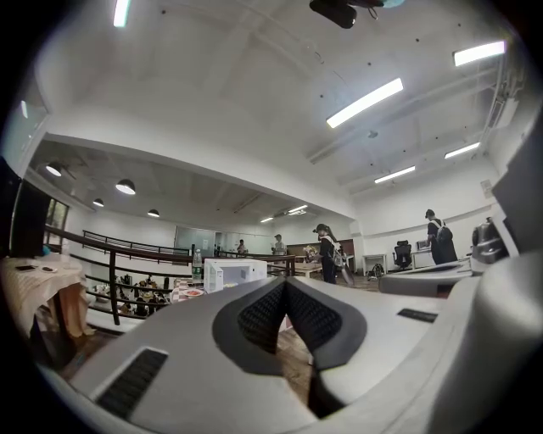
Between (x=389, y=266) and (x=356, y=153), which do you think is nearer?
(x=356, y=153)

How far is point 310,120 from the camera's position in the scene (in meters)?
2.220

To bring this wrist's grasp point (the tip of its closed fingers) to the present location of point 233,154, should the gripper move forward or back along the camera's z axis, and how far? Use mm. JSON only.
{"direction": "forward", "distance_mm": 1754}

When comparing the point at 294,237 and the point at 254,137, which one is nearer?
the point at 254,137

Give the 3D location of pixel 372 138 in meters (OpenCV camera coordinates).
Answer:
(2.196, -1.776, 2.375)

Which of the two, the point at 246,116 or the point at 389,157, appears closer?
the point at 246,116

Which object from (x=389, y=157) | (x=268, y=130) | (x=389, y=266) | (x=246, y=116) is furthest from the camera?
(x=389, y=266)

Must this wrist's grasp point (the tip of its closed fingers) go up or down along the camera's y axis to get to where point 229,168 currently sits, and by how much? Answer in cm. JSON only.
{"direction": "up", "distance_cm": 73.7}

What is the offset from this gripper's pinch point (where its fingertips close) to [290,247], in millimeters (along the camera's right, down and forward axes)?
(469, 1431, 5190)

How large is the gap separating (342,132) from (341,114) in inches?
48.44

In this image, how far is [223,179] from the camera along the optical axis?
185.8cm

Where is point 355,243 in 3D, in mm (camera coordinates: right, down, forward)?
(3131, 1271, 4765)

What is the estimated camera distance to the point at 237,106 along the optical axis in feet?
6.341

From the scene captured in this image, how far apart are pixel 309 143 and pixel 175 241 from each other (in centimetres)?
587.9

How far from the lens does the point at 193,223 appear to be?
15.003 ft

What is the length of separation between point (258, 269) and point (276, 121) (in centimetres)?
264.8

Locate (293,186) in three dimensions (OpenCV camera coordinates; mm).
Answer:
(289, -572, 2633)

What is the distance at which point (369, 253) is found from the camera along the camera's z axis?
4.384 m

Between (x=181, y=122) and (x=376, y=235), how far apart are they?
6397 millimetres

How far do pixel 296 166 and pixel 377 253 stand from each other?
4532mm

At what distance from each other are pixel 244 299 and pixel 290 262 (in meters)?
2.289

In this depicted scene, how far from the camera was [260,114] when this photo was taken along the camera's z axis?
6.811ft

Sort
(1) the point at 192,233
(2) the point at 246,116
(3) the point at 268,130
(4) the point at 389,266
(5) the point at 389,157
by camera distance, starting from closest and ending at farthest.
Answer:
(2) the point at 246,116
(3) the point at 268,130
(5) the point at 389,157
(4) the point at 389,266
(1) the point at 192,233

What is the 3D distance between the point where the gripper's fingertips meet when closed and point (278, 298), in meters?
0.026

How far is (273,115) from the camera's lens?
2129mm

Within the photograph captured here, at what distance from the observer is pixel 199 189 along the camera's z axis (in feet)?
12.587

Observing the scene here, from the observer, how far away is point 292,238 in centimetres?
552.3
